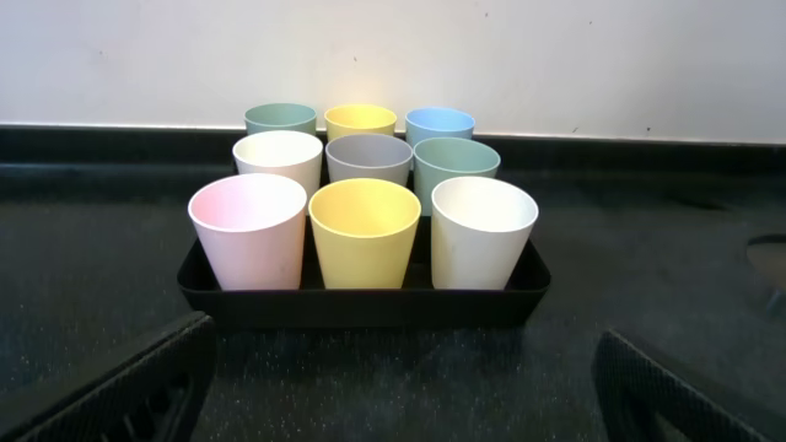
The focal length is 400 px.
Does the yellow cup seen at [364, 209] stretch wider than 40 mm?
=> Yes
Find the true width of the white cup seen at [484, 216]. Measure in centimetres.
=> About 6.5 cm
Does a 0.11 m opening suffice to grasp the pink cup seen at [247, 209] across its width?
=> Yes
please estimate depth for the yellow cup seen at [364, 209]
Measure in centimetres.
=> About 29.9 cm
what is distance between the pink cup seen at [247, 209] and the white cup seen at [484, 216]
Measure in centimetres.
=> About 18.0 cm
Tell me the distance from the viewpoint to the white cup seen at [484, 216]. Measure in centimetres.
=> About 31.0 cm
